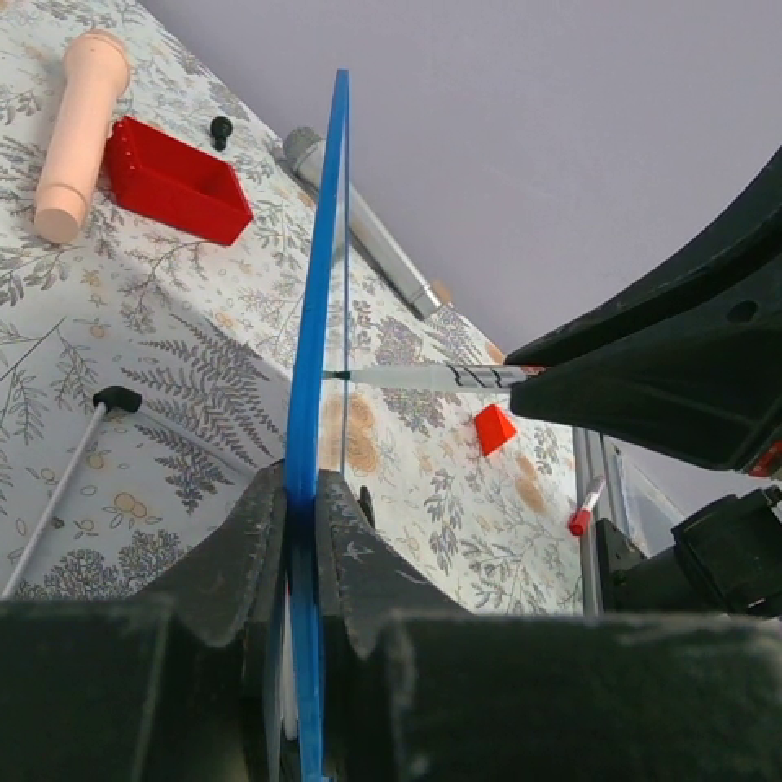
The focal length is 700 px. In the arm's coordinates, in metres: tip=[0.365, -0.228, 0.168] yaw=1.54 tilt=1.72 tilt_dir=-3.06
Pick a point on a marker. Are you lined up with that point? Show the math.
Marker: pixel (476, 378)
Where the gripper would land, going straight down: (13, 753)
Offset right in the picture ≈ 0.077 m
Offset up in the picture ≈ 0.096 m
Picture right, in the arm's axes = (cos(yaw), sin(yaw)) = (cos(1.54), sin(1.54)) = (0.031, 1.000)
Picture up, in the arm's axes = (-sin(yaw), cos(yaw)) = (-1.000, 0.031)
Move = offset right × picture right + offset up × picture up = 0.077 × (0.031, 1.000) + 0.096 × (-1.000, 0.031) = (-0.094, 0.080) m
Target = tip + move = (0.365, -0.228) + (-0.094, 0.080) = (0.271, -0.148) m
Distance to move = √((-0.094)² + 0.080²) = 0.123 m
Lined up (within 0.02 m)? 0.123 ≥ 0.02, so no
